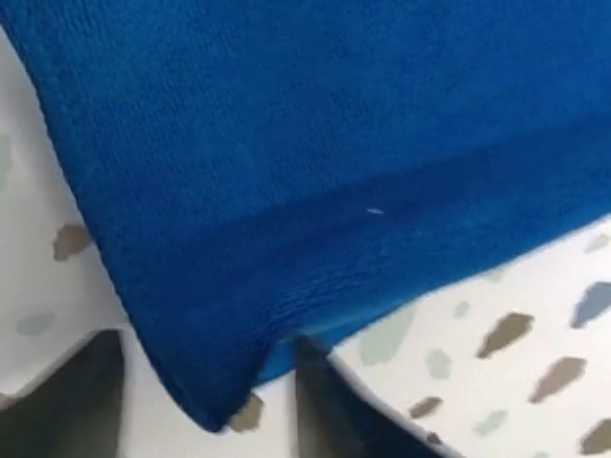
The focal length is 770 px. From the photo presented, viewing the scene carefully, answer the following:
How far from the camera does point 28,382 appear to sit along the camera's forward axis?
17.1 centimetres

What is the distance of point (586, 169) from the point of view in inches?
7.80

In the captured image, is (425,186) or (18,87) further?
(425,186)

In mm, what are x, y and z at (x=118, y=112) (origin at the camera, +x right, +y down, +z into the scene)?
(-35, -22, 141)

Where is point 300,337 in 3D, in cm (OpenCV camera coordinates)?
(-0.1, 2.2, 15.6)

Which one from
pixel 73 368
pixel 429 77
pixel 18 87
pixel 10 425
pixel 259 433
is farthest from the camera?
pixel 259 433

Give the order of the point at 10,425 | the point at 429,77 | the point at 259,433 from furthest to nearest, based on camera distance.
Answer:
the point at 259,433 > the point at 429,77 > the point at 10,425

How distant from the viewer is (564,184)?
196 mm

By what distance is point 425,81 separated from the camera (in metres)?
0.170

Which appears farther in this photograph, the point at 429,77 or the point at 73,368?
the point at 429,77

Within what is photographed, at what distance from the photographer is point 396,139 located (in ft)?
0.564

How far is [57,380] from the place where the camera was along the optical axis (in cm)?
11.1

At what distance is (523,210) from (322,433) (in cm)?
10.7

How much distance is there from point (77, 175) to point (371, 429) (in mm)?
78

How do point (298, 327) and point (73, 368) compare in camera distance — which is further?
point (298, 327)

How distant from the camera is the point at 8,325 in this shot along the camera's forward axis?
164 millimetres

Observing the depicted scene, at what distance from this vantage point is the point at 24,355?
0.168 m

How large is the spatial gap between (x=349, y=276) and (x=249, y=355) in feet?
0.089

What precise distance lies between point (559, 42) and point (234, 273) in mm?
93

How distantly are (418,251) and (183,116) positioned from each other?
6.1 centimetres

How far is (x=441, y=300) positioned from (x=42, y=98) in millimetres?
122

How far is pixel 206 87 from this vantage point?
148 mm

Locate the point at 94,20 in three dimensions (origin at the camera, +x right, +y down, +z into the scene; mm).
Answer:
(-37, -37, 132)
